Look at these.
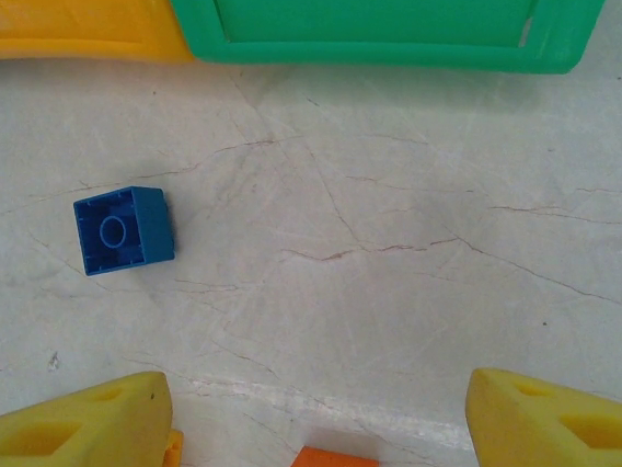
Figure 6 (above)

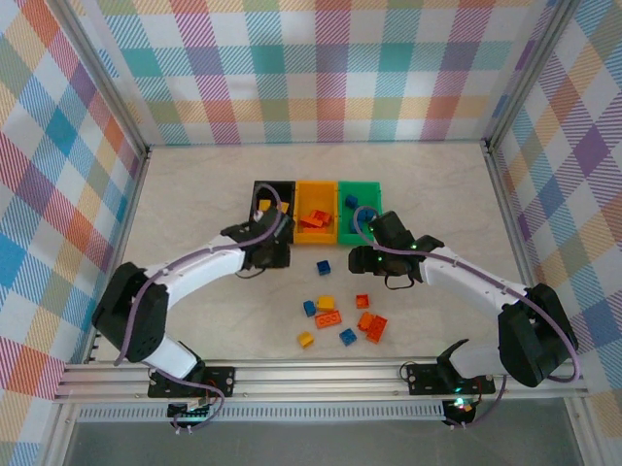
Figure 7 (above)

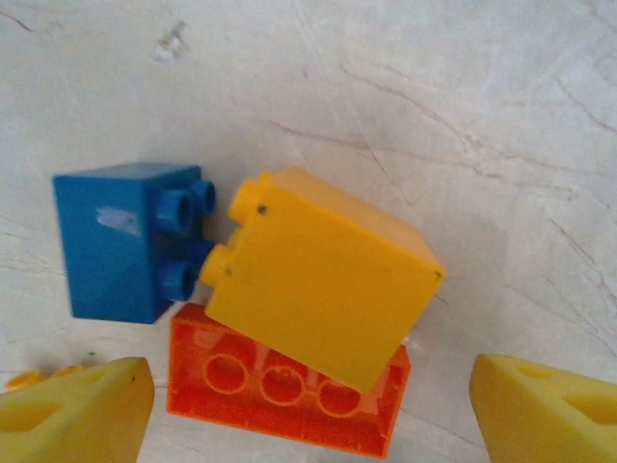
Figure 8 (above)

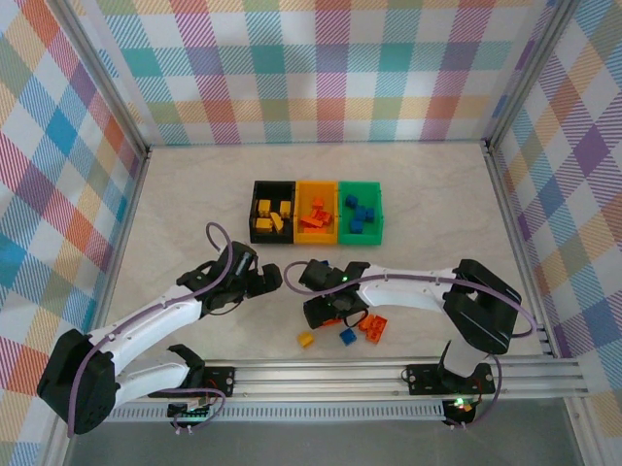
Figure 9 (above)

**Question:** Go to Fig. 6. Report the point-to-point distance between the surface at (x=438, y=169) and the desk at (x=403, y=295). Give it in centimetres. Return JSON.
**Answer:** {"estimate_cm": 4.9}

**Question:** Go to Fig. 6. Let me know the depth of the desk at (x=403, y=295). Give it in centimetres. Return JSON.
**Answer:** {"estimate_cm": 16.3}

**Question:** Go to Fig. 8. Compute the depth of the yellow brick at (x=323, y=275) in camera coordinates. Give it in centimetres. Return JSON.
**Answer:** {"estimate_cm": 7.5}

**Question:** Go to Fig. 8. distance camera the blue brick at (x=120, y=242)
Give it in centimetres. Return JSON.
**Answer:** {"estimate_cm": 7.7}

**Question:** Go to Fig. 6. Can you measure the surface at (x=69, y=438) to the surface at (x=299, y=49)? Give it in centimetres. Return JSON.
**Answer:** {"estimate_cm": 11.8}

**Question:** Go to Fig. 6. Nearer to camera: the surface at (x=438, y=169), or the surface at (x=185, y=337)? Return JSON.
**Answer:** {"estimate": "surface at (x=438, y=169)"}

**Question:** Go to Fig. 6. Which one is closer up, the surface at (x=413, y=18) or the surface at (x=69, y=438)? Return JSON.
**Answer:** {"estimate": "surface at (x=69, y=438)"}

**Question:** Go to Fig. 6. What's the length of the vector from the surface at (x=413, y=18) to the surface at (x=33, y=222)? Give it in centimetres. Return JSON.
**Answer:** {"estimate_cm": 20.4}

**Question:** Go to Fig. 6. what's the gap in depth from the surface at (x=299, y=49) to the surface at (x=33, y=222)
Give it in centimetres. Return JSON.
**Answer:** {"estimate_cm": 8.2}

